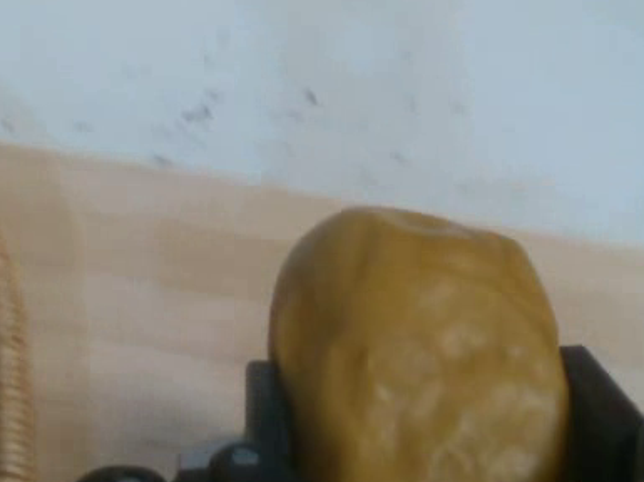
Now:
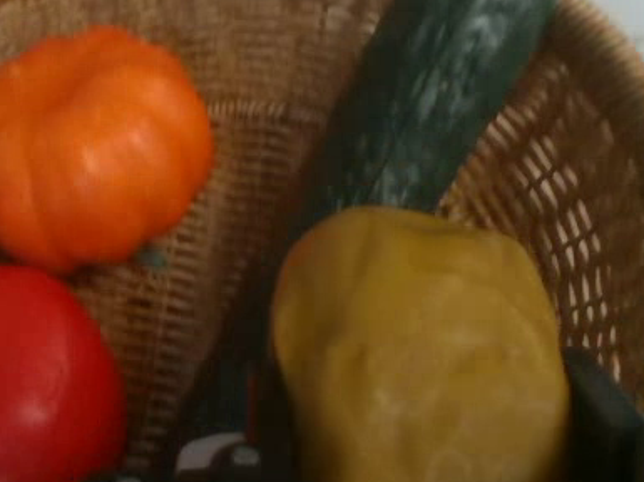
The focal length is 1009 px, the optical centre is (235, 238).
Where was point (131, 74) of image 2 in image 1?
out of view
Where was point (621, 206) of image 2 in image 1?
out of view
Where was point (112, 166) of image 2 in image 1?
out of view
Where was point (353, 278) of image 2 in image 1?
moved
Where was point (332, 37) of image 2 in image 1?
out of view
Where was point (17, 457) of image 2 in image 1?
out of view
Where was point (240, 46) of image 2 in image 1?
out of view
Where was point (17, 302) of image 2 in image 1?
out of view
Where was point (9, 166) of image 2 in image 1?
out of view
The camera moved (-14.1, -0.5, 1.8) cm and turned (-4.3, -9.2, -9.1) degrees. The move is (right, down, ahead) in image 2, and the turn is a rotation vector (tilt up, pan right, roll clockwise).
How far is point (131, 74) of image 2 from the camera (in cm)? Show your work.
In image 1: out of view, so can't triangulate
Depth by eye: about 31.0 cm
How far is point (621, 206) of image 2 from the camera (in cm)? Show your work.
In image 1: out of view, so can't triangulate
Depth by eye: about 28.6 cm
